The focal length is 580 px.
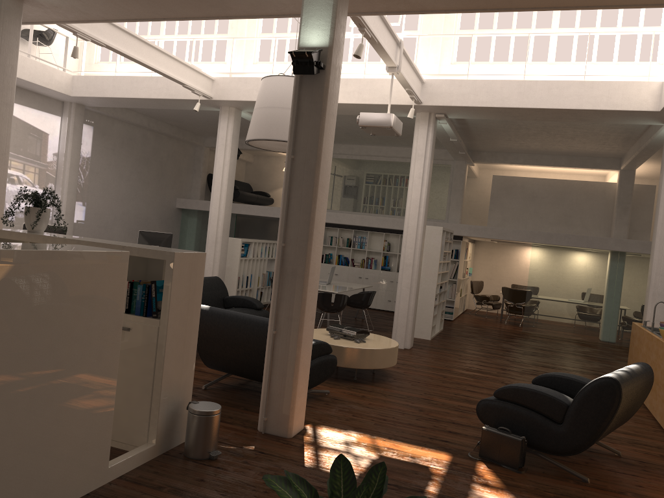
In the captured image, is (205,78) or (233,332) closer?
(233,332)

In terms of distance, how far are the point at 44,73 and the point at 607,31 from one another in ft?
40.5

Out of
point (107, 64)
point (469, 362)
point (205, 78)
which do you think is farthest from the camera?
point (107, 64)

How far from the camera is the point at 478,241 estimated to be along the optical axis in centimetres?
2176

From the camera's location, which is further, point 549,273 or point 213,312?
point 549,273

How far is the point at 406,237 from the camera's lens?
1221cm

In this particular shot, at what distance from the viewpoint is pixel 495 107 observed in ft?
36.3

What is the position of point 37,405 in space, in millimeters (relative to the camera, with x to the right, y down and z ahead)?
(-2019, 1075, 3947)

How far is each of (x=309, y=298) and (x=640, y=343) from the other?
7.01 m

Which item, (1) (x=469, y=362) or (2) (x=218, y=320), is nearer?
(2) (x=218, y=320)

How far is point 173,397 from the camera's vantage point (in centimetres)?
550

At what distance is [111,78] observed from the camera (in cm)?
1388

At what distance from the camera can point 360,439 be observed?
21.0 feet

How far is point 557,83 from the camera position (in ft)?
34.7

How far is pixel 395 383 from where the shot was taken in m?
9.08

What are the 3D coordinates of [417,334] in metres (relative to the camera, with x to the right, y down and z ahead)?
(2.06, 2.06, 13.77)

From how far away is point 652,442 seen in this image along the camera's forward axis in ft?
24.3

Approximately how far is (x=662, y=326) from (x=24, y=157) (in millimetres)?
14255

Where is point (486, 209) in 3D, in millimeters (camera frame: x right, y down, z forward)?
(5831, -1479, 21681)

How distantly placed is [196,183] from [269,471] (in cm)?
1718

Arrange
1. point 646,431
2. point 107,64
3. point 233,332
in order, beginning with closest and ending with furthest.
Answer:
point 233,332, point 646,431, point 107,64

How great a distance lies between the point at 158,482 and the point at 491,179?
62.1 feet

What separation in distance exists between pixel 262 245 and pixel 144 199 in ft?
17.9
